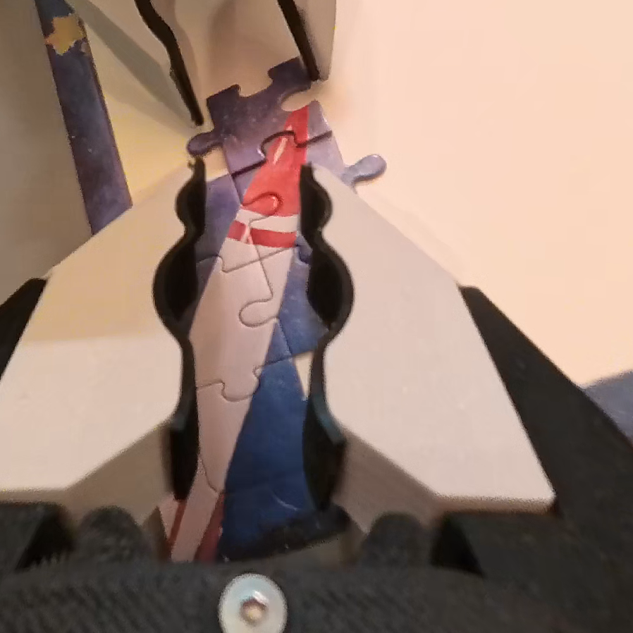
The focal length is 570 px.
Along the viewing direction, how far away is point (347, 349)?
around 3.3 in

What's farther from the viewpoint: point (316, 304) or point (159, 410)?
point (316, 304)

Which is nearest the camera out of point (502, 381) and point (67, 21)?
point (502, 381)

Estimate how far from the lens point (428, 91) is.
around 6.0 in

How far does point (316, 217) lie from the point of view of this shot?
around 4.8 in

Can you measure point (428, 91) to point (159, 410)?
around 4.7 in

